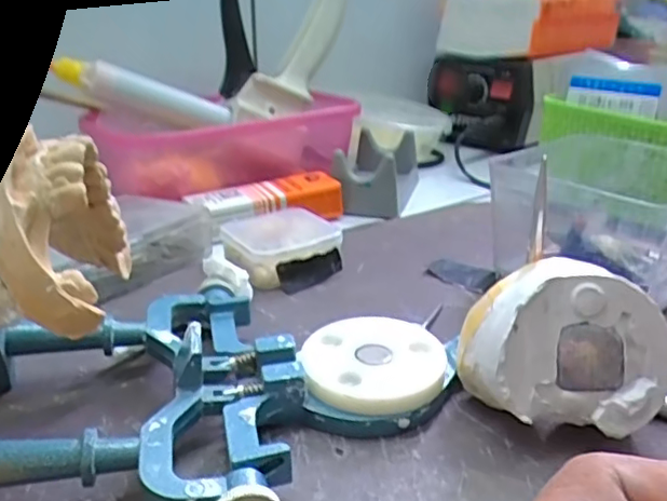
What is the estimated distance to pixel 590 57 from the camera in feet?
1.536

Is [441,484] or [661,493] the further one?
[441,484]

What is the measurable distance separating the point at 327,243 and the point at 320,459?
146 millimetres

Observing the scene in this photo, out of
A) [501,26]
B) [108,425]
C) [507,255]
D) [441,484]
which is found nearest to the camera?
[441,484]

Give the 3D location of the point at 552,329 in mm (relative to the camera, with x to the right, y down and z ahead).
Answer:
(72, 26, 211)

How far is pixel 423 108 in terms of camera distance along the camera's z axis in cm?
58.2

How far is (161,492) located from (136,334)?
0.090 metres

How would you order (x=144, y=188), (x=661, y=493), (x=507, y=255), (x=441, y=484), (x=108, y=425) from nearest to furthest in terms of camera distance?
(x=661, y=493)
(x=441, y=484)
(x=108, y=425)
(x=507, y=255)
(x=144, y=188)

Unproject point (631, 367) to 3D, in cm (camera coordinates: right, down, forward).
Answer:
(9.9, 3.9, 21.2)

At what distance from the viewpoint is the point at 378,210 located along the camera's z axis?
1.423 ft

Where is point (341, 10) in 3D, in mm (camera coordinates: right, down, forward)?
(6, -183, 486)

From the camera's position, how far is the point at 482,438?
0.733 feet

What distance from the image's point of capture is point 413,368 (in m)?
0.239

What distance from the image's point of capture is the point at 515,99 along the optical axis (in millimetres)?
574

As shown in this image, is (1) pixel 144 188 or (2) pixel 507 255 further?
(1) pixel 144 188

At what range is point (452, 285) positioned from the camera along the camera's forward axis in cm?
33.2

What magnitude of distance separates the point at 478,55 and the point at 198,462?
476 millimetres

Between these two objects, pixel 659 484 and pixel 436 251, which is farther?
pixel 436 251

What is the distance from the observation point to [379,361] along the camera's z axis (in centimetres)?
24.2

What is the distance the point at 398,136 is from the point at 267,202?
15.8 centimetres

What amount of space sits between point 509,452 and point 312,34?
351mm

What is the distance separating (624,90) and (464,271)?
0.196m

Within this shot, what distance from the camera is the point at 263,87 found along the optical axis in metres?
0.460
